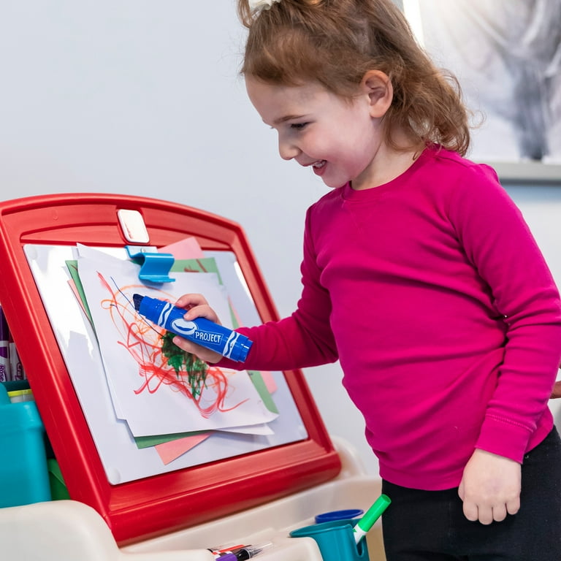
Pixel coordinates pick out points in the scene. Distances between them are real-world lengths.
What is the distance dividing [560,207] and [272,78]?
1110mm

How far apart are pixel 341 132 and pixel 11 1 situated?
1.71ft

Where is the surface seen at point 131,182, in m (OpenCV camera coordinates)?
(-0.21, -0.14, 1.04)

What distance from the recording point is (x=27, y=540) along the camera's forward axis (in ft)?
1.95

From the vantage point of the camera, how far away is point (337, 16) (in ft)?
2.18

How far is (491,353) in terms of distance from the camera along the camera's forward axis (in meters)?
0.65

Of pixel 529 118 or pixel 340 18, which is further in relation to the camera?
pixel 529 118

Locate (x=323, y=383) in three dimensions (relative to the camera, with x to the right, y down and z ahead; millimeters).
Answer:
(71, 170, 1231)

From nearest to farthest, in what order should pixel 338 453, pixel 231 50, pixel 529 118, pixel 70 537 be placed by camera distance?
1. pixel 70 537
2. pixel 338 453
3. pixel 231 50
4. pixel 529 118

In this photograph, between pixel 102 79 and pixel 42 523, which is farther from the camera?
pixel 102 79

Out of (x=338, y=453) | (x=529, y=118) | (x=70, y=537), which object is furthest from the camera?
(x=529, y=118)

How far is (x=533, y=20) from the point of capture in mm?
1587

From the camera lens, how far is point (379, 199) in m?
0.68

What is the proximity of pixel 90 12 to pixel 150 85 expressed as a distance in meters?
0.13

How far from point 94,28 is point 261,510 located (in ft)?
2.19

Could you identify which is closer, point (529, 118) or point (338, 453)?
point (338, 453)

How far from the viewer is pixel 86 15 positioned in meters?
1.01

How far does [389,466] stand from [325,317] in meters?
0.18

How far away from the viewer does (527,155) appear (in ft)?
5.03

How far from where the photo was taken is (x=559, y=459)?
65 centimetres

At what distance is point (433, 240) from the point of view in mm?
649

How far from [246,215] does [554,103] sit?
32.0 inches

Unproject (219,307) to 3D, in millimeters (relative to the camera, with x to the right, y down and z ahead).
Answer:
(-70, 32, 867)
